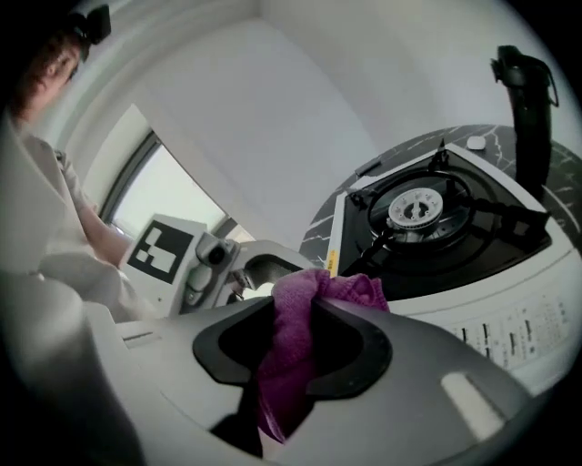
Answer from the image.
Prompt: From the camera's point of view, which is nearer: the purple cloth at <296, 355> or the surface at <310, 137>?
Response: purple cloth at <296, 355>

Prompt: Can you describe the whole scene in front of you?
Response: My gripper is holding a crumpled purple cloth in front of a portable stove with a black top, which sits on a dark marbled surface. On the left is part of a person, near a light-coloured device with a black and white square marker. Behind them are plain pale walls and a bright opening that looks like a window.

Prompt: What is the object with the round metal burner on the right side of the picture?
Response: A portable stove

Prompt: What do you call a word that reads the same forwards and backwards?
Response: A word that reads the same forwards and backwards is called a palindrome.

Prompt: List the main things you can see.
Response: Gripper, purple cloth, stove, person, square marker, dark marbled surface

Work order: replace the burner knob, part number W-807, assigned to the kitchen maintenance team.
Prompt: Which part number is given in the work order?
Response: The part number in the work order is W-807.

